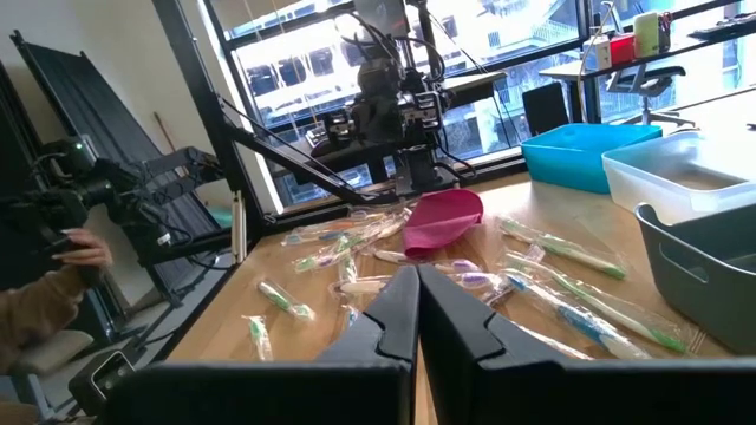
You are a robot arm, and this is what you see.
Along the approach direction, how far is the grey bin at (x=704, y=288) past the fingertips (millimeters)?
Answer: 133 mm
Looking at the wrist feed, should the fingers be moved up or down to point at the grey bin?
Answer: down
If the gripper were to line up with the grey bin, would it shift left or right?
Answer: right
